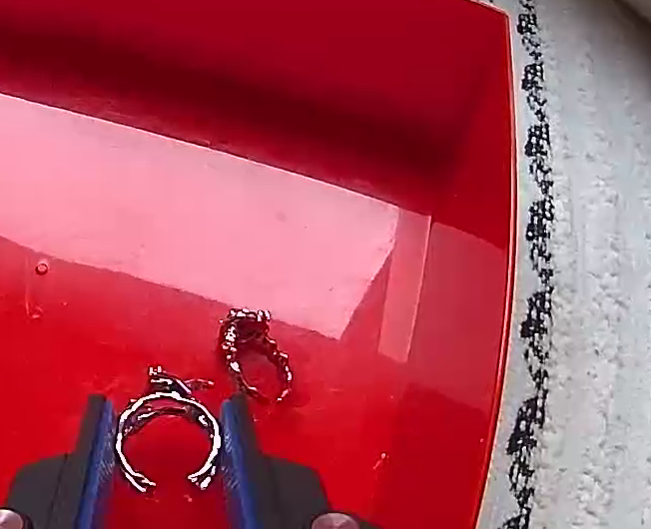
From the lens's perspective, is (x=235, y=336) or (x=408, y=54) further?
(x=408, y=54)

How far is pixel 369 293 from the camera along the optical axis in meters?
0.167

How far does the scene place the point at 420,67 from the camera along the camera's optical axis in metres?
0.171

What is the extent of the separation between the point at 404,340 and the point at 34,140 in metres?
0.121

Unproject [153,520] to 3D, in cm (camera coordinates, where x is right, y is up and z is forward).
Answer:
(-3.7, -6.0, 12.9)

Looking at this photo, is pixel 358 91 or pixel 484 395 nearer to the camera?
pixel 484 395

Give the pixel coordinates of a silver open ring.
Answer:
(168, 437)

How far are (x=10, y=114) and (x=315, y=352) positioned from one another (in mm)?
116

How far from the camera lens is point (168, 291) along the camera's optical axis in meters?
0.154

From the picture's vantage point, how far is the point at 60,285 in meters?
0.147

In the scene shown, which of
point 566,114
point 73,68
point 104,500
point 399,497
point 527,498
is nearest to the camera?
point 104,500

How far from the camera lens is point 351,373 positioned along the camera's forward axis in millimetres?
156

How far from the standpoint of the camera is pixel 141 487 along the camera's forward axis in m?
0.123

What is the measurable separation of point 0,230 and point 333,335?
3.72 inches

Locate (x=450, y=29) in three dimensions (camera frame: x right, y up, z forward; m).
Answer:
(0.037, 0.064, 0.160)

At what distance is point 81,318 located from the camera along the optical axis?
0.476 feet

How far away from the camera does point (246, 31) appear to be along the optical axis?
0.170 meters

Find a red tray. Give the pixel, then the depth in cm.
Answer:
[168, 8], 16.7 cm

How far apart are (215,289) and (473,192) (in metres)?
0.071
